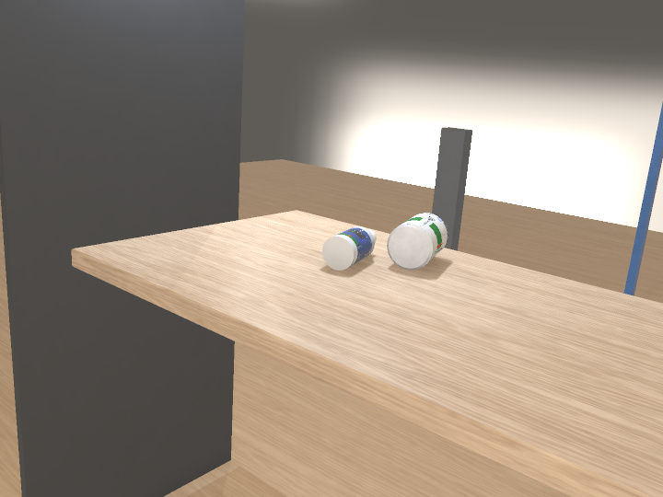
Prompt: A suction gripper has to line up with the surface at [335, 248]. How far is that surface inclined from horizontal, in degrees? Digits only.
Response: 90

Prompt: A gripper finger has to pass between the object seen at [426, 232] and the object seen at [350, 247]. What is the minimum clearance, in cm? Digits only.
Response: 2.6

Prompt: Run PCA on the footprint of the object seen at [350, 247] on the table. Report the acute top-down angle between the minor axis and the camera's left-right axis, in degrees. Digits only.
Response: 24

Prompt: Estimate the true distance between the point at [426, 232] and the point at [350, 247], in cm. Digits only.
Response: 12.2

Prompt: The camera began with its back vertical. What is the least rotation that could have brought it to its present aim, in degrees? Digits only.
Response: 15

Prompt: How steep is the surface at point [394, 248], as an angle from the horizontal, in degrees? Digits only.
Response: 90

